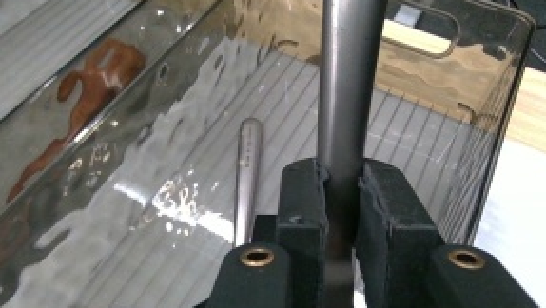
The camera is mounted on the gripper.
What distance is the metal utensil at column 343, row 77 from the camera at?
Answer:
8.5cm
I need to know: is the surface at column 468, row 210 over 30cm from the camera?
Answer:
No
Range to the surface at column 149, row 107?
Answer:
20.6cm
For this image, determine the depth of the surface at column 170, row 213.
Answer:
23.1cm
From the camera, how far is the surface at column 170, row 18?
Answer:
24.2cm
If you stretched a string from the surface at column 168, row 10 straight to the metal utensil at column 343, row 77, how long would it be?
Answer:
18.2cm
